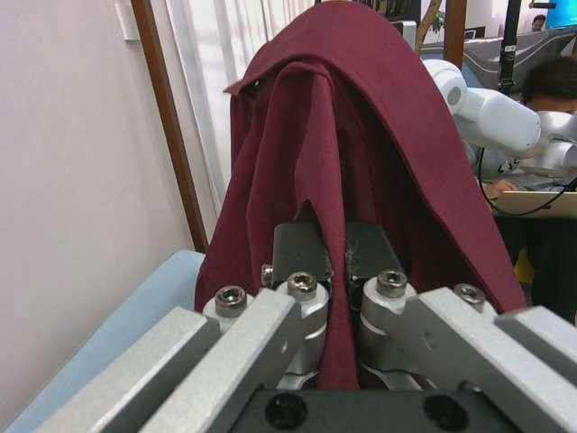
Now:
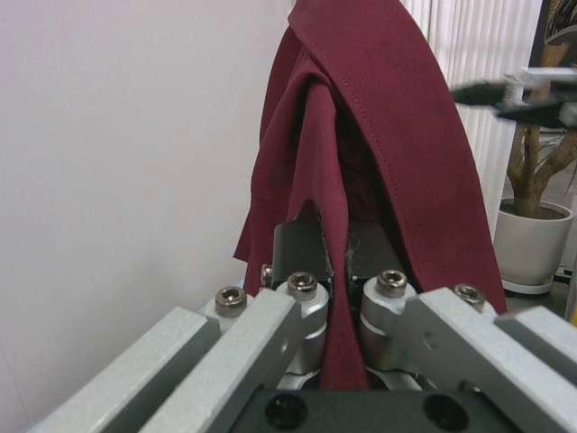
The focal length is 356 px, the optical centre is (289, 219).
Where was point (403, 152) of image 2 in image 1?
[254, 217]
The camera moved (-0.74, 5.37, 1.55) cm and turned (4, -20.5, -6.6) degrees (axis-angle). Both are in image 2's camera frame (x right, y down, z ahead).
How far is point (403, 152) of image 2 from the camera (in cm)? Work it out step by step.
Match in image 1: (254, 217)
Lens distortion: small
Corrected for the turn = (254, 217) rotated by (-4, 20.5, 6.6) degrees = (382, 246)
Shift in y = 246 - 152 = 94 px
Pixels from centre = 246 - 219 = 27 px
Depth = (focal length · move down - pixels from centre · move ahead) / shift = (356 · 5.37 - 27 · 1.55) / 94 = (1911.72 - 41.85) / 94 = 1869.87 / 94 = 19.9 cm
